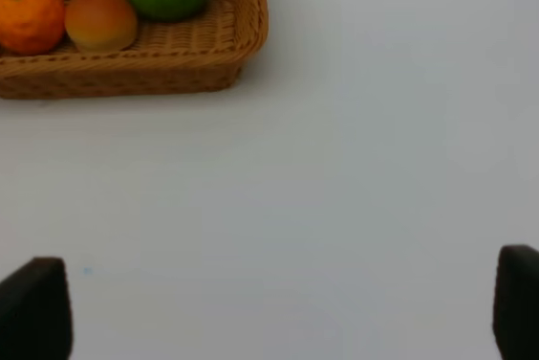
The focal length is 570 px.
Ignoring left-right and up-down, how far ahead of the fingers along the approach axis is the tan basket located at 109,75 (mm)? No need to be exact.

387 mm.

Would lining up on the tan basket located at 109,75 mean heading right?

No.

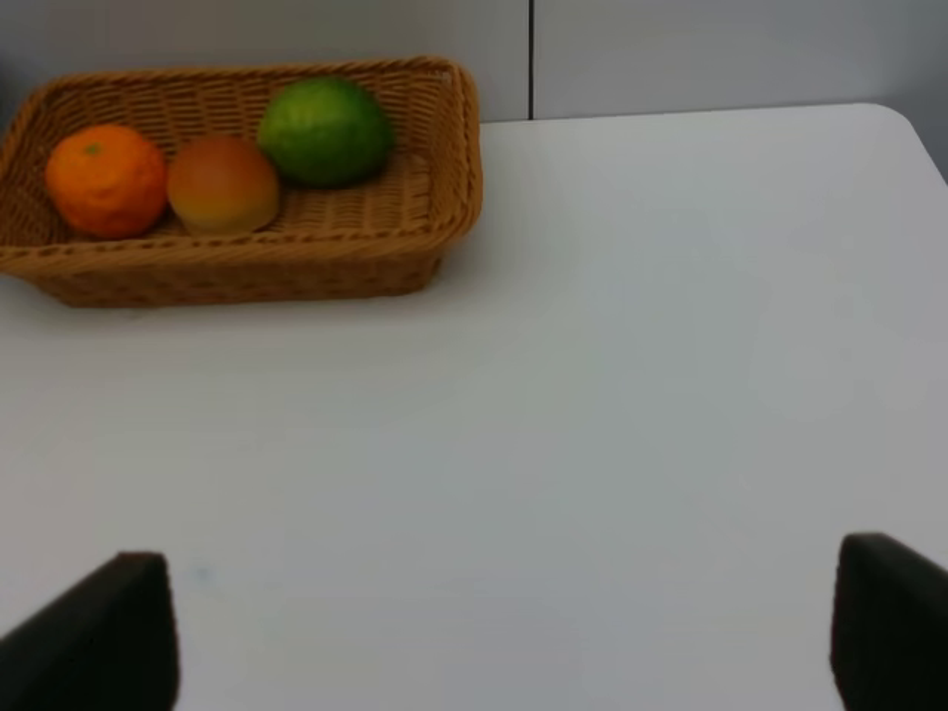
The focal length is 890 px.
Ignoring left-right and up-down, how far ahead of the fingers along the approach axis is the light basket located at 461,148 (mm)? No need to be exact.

446 mm.

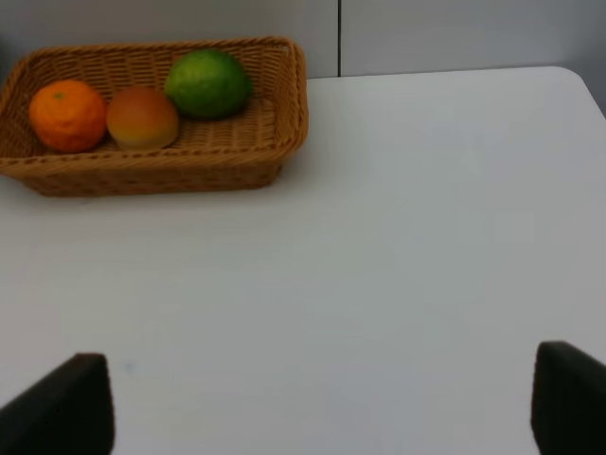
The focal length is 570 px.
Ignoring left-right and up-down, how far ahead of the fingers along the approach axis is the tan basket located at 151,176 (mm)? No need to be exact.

393 mm.

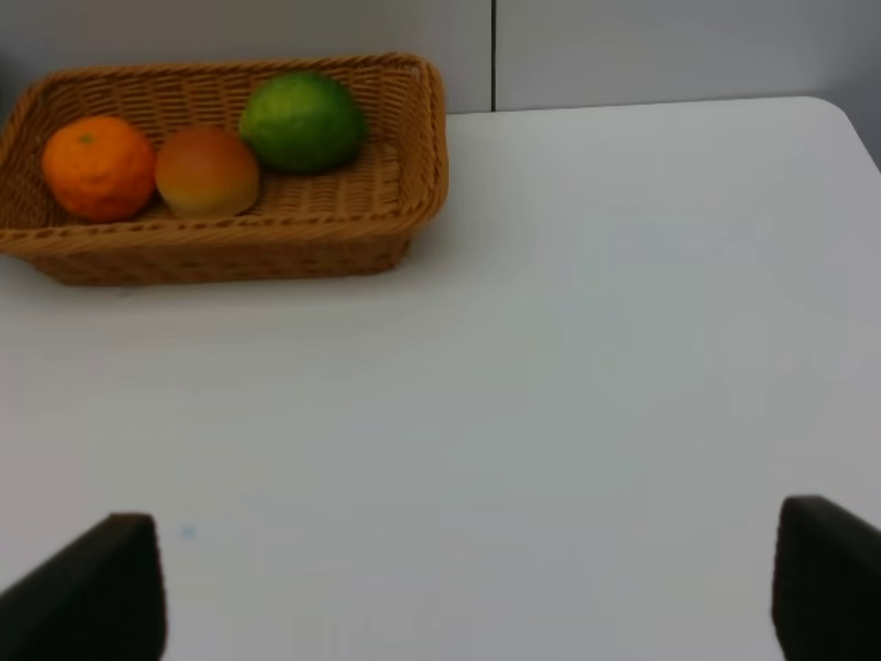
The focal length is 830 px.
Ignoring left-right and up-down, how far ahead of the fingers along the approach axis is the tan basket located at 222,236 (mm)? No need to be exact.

365 mm.

